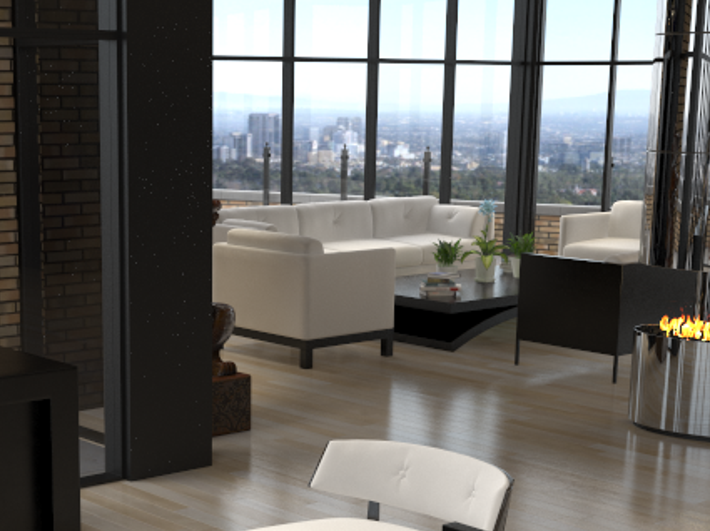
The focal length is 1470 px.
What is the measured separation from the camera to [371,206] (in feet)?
42.6

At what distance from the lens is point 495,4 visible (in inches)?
563

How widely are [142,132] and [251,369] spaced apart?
128 inches

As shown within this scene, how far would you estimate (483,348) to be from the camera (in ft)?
34.9

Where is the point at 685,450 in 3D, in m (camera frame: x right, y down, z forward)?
(1.69, 0.95, 7.71)

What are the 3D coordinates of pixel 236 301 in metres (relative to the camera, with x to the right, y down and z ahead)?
(-0.81, 0.25, 10.14)

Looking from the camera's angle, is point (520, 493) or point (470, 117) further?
point (470, 117)

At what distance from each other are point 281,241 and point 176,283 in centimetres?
302

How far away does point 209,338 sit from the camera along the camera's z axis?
7.04m

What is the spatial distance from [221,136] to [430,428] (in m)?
4.79

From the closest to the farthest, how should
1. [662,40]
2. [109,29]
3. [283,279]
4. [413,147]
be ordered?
1. [109,29]
2. [662,40]
3. [283,279]
4. [413,147]

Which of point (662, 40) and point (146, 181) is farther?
point (662, 40)

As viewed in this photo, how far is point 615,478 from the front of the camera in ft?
23.3

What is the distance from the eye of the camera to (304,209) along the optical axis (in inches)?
489

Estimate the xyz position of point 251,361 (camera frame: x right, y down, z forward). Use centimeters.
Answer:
(-70, 65, 993)

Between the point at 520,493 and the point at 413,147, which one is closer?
the point at 520,493

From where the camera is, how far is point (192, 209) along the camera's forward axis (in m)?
6.90

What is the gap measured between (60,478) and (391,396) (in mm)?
3477

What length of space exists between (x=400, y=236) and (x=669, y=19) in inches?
212

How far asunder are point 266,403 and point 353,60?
513cm

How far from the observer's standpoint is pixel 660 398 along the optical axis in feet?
26.3

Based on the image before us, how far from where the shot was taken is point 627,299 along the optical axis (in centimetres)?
941

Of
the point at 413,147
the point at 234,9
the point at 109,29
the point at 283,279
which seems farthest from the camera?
the point at 413,147
